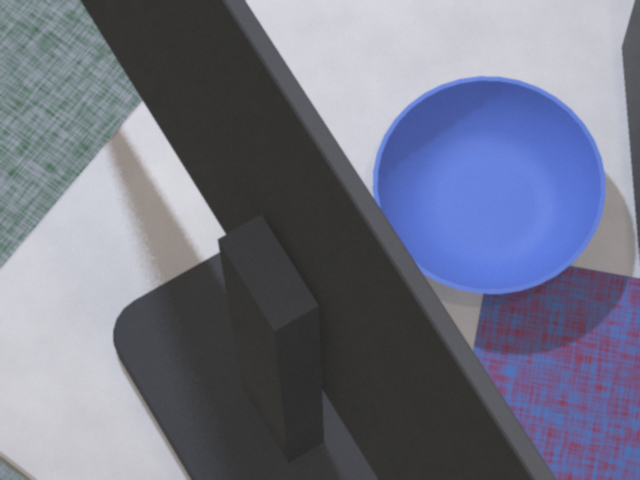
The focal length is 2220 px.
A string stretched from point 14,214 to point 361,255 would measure 4 ft.
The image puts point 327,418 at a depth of 4 ft.
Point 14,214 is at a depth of 7 ft.
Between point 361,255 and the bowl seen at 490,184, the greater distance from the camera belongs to the bowl seen at 490,184.
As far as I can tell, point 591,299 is 4 ft from the camera.
